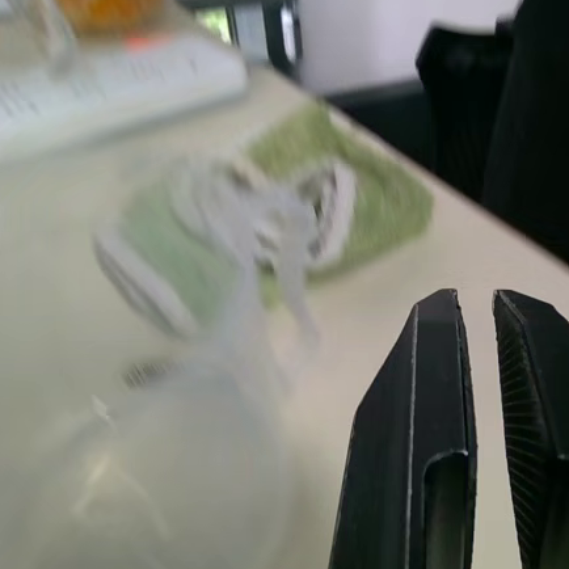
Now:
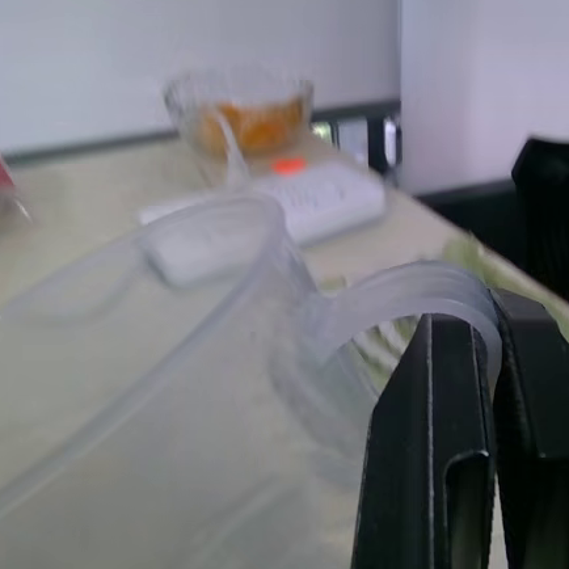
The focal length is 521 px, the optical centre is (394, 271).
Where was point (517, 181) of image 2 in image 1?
[422, 75]
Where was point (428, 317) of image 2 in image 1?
on the gripper
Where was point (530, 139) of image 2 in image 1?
[434, 28]
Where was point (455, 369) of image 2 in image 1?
on the gripper
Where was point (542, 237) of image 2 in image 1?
[448, 136]
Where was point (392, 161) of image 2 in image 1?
[292, 56]
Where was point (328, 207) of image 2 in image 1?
[177, 82]
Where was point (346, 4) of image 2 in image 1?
out of view
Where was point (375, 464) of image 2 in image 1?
on the gripper
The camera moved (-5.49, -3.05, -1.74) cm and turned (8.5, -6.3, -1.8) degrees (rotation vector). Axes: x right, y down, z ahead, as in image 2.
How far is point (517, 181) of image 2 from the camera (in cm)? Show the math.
Same point in image 1: (422, 75)
Lens distortion: small
Corrected for the turn = (422, 75) rotated by (-8.5, 6.3, 1.8) degrees = (482, 159)
Parallax in x = 482 - 517 = -35 px
Pixels from centre = 482 - 394 = 88 px
Depth = (focal length · move right - pixels from centre · move ahead) / parallax = (521 · (-5.49) - 88 · (-1.74)) / (-35) = (-2860.29 - (-153.12)) / (-35) = -2707.17 / (-35) = 77.3 cm
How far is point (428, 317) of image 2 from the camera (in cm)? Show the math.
Same point in image 1: it moves with the camera, so can't triangulate
Estimated depth ≈ 7.9 cm
